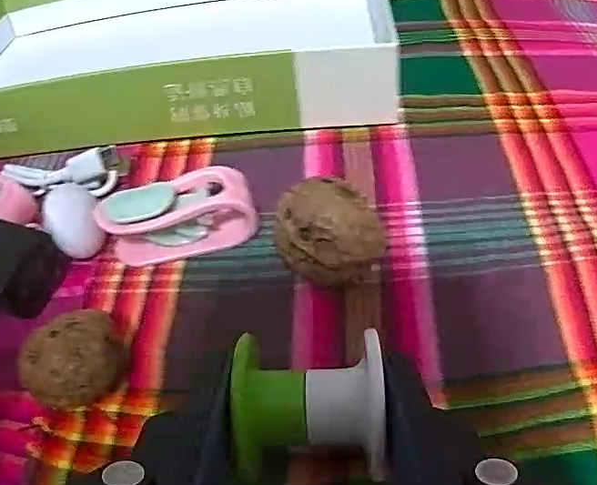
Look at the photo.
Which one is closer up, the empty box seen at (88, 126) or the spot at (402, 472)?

The spot at (402, 472)

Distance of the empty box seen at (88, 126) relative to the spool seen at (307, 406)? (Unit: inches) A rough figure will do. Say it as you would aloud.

Six inches

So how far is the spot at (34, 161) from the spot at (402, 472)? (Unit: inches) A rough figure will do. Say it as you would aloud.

Eight inches

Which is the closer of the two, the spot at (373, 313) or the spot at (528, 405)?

The spot at (528, 405)

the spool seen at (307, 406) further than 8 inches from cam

No

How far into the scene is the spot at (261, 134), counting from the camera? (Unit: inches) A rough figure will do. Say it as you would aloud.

Nine inches

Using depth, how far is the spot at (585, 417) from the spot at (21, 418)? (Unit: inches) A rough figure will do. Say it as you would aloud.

Six inches

